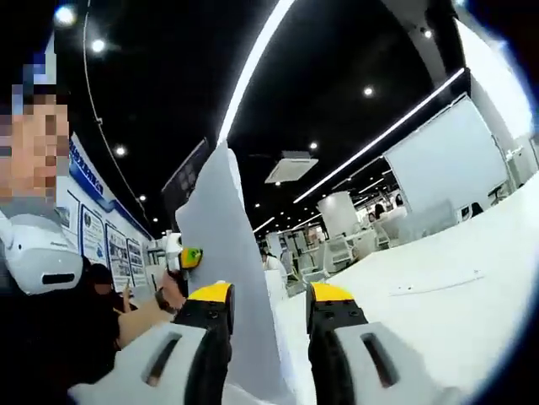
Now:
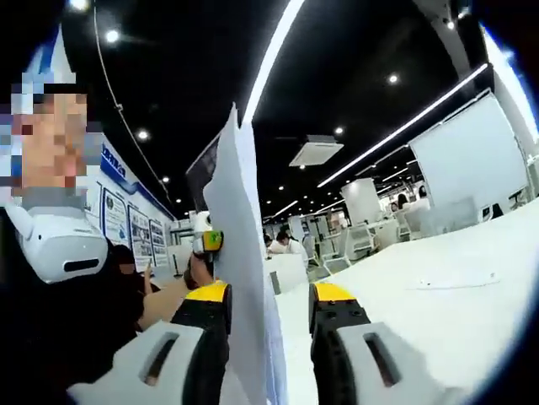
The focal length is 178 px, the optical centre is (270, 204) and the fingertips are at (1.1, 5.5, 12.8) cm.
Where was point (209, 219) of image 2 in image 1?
[180, 241]
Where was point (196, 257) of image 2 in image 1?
[171, 277]
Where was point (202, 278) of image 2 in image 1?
[175, 295]
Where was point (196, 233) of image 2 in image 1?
[168, 253]
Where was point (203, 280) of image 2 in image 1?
[176, 297]
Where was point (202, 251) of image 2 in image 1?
[179, 269]
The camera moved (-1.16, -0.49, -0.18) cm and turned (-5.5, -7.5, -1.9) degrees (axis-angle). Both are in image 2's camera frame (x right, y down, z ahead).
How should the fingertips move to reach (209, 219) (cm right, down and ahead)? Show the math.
In image 1: (180, 241)
Lens distortion: too large to triangulate
Depth by eye ≈ 34.4 cm
Right of the camera ≈ -12.3 cm
Down from the camera ≈ 3.0 cm
From the fingertips = (right, down, depth) − fingertips = (-12.3, 3.0, 34.4) − (1.1, 5.5, 12.8) = (-13.4, -2.5, 21.6) cm
Would closing now pinch that exact spot? no
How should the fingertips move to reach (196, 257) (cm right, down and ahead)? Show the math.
In image 1: (171, 277)
Lens distortion: too large to triangulate
Depth by eye ≈ 32.4 cm
Right of the camera ≈ -14.7 cm
Down from the camera ≈ 10.6 cm
From the fingertips = (right, down, depth) − fingertips = (-14.7, 10.6, 32.4) − (1.1, 5.5, 12.8) = (-15.8, 5.1, 19.6) cm
Would closing now pinch that exact spot? no
